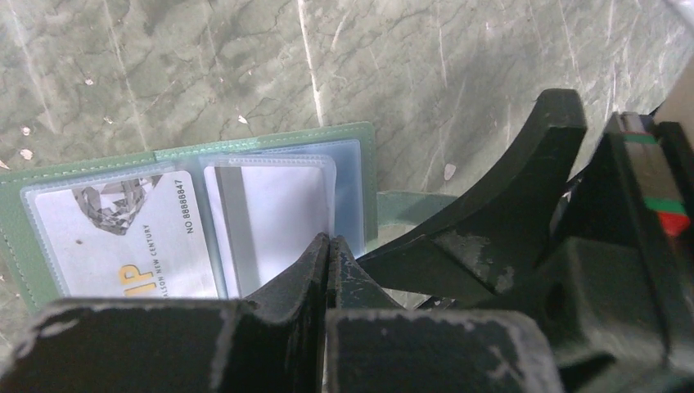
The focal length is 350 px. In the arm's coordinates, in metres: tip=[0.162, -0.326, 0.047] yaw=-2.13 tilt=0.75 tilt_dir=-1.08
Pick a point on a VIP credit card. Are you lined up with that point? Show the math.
VIP credit card: pixel (119, 225)
Spot straight below the gripper: (305, 216)
Offset right in the image ≈ -0.082 m
Offset up in the image ≈ 0.005 m, ignoring height (the point only appears below the landing spot because of the viewpoint)
Image right, in the arm's axes = (cos(yaw), sin(yaw)) = (cos(-2.13), sin(-2.13)) = (-0.531, -0.848)
Image up, in the arm's axes = (-sin(yaw), cos(yaw)) = (0.848, -0.531)
Move = offset right · image right + offset up · image up = -0.082 · (-0.531, -0.848) + 0.005 · (0.848, -0.531) = (0.048, 0.067) m
Goal = tip + move = (0.162, -0.326) + (0.048, 0.067) = (0.210, -0.259) m
Distance to move = √(0.048² + 0.067²) = 0.082 m
Lined up (within 0.02 m)? 0.082 ≥ 0.02, so no
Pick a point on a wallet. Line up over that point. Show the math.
Wallet: pixel (184, 221)
Spot straight below the gripper: (305, 216)
Offset right in the image ≈ -0.057 m
Offset up in the image ≈ 0.004 m
Image right, in the arm's axes = (cos(yaw), sin(yaw)) = (cos(-2.13), sin(-2.13)) = (-0.531, -0.848)
Image up, in the arm's axes = (-sin(yaw), cos(yaw)) = (0.848, -0.531)
Move = offset right · image right + offset up · image up = -0.057 · (-0.531, -0.848) + 0.004 · (0.848, -0.531) = (0.034, 0.046) m
Goal = tip + move = (0.162, -0.326) + (0.034, 0.046) = (0.196, -0.280) m
Distance to move = √(0.034² + 0.046²) = 0.057 m
Lined up to begin with (within 0.02 m)? 0.057 ≥ 0.02, so no
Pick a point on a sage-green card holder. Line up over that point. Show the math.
Sage-green card holder: pixel (22, 247)
Spot straight below the gripper: (305, 216)
Offset right in the image ≈ -0.117 m
Offset up in the image ≈ -0.001 m
Image right, in the arm's axes = (cos(yaw), sin(yaw)) = (cos(-2.13), sin(-2.13)) = (-0.531, -0.848)
Image up, in the arm's axes = (-sin(yaw), cos(yaw)) = (0.848, -0.531)
Move = offset right · image right + offset up · image up = -0.117 · (-0.531, -0.848) + (-0.001) · (0.848, -0.531) = (0.061, 0.100) m
Goal = tip + move = (0.162, -0.326) + (0.061, 0.100) = (0.223, -0.226) m
Distance to move = √(0.061² + 0.100²) = 0.117 m
Lined up to begin with (within 0.02 m)? 0.117 ≥ 0.02, so no
